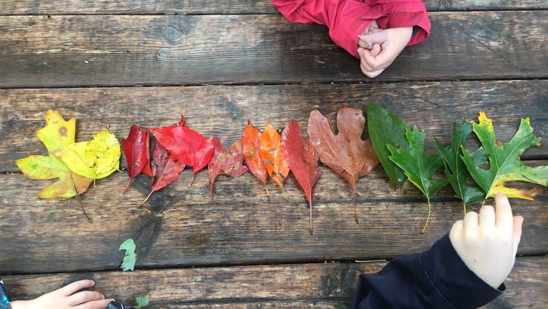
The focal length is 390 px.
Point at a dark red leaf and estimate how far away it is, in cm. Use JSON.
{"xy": [301, 161], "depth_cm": 57.0}
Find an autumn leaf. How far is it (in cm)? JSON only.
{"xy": [343, 145], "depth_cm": 57.5}
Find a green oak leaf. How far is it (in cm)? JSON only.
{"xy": [419, 165], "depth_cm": 55.8}
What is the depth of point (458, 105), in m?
0.609
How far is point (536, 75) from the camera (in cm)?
62.4
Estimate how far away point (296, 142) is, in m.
0.575
